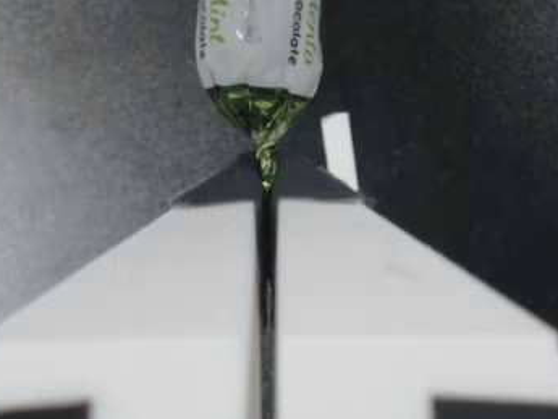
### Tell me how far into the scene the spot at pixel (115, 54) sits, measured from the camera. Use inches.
Approx. 14.6 in

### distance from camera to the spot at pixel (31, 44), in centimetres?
Approx. 37.5 cm

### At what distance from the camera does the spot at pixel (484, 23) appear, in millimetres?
Approx. 357 mm

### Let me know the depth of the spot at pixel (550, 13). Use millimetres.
Approx. 355 mm

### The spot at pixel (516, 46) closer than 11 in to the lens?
No

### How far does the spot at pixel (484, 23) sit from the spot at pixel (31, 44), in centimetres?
Approx. 16.3 cm

